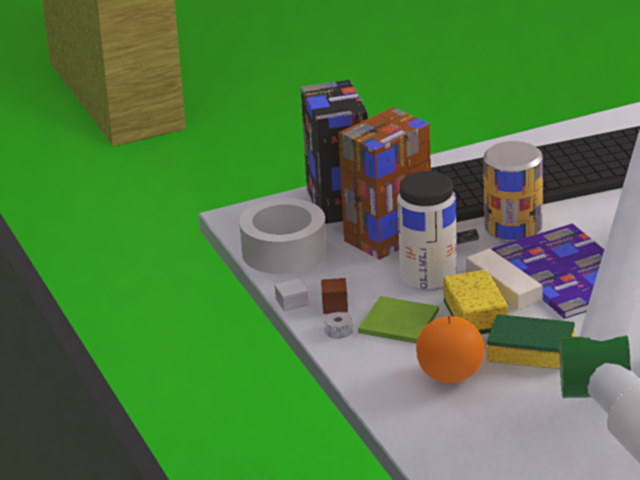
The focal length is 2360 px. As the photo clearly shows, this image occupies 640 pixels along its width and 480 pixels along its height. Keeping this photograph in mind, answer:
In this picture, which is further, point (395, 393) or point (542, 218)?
point (542, 218)

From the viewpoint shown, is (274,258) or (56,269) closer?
(274,258)

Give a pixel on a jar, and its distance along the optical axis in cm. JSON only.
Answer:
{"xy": [427, 229], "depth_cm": 285.6}

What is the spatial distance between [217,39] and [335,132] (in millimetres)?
2737

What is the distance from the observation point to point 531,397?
2.70 metres

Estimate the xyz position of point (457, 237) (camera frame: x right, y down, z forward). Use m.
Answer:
(0.173, -0.003, 2.966)

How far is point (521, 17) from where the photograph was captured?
18.753 ft

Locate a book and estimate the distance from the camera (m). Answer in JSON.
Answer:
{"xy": [558, 266], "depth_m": 2.921}

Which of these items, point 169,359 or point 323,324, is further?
point 169,359

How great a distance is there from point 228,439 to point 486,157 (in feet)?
4.71

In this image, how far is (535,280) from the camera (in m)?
2.90

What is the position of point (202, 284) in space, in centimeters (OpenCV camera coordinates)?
(-23.6, 8.9, 473.3)

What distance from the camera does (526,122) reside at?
17.237 ft

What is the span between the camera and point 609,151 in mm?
3156

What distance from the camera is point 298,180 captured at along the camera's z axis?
5079 mm

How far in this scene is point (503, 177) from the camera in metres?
2.95

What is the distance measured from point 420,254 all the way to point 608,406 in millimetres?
487

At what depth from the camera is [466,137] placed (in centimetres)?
520.8

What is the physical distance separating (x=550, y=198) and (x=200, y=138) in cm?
227.3
